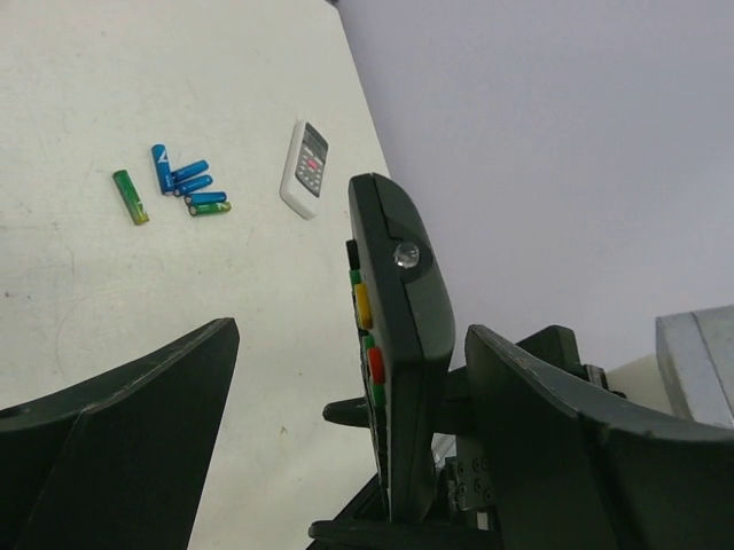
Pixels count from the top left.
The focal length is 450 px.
Estimate the straight-line distance from the gripper tips to the green battery near 120,177. Give it in cm. Leave out the unit.
28.3

Estimate the straight-line distance from the gripper tips to the short white remote. Give it in cm. Leave out the unit.
40.1

